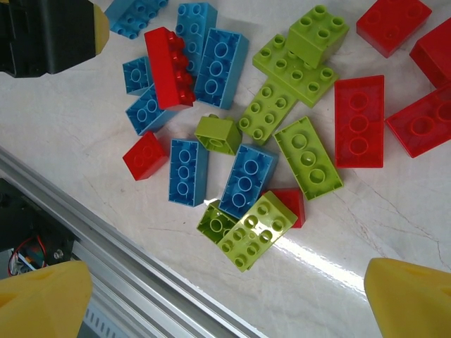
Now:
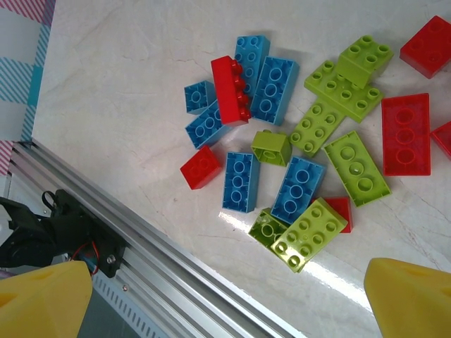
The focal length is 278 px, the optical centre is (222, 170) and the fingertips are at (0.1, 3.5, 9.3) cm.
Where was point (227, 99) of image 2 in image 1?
[164, 79]
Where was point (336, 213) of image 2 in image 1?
[285, 208]
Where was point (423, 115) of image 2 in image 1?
[378, 100]
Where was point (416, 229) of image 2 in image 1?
[368, 222]
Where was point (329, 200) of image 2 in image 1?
[279, 193]
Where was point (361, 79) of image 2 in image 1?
[312, 57]
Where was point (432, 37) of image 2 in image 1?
[390, 9]
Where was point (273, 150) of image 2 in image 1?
[218, 138]
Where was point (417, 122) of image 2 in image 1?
[371, 108]
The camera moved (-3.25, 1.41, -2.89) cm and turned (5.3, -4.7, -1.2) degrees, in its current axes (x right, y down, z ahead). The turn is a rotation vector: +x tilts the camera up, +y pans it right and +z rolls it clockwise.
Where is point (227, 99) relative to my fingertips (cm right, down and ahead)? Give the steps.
In image 1: (164, 79)
Lens distortion: small
With the camera's turn undone = (164, 79) rotated by (-5.3, 4.7, 1.2) degrees = (190, 107)
Disparity in x = 190 - 227 = -37 px
Pixels from centre = 190 - 222 = -32 px
Depth = (focal length × move right - pixels from centre × move ahead) / disparity = (278 × (-3.25) - (-32) × (-2.89)) / (-37) = (-903.5 - 92.48) / (-37) = -995.98 / (-37) = 26.9 cm
Right of the camera = (x - centre x) × depth / focal length = (227 - 222) × 26.9 / 278 = 0.5 cm
Down from the camera = (y - centre y) × depth / focal length = (99 - 170) × 26.9 / 278 = -6.9 cm
Offset = (right, down, depth) - fingertips = (0.5, -6.9, 26.9) - (0.1, 3.5, 9.3) = (0.4, -10.4, 17.6) cm
If I closed now, would that point be between the fingertips? no
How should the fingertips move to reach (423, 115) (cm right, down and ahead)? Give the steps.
In image 1: (378, 100)
Lens distortion: small, but there's too little parallax to triangulate reliably
Estimated depth ≈ 21.3 cm
Right of the camera ≈ 15.7 cm
Down from the camera ≈ -4.3 cm
Offset = (right, down, depth) - fingertips = (15.7, -4.3, 21.3) - (0.1, 3.5, 9.3) = (15.6, -7.8, 12.0) cm
If I closed now, would that point be between the fingertips? no
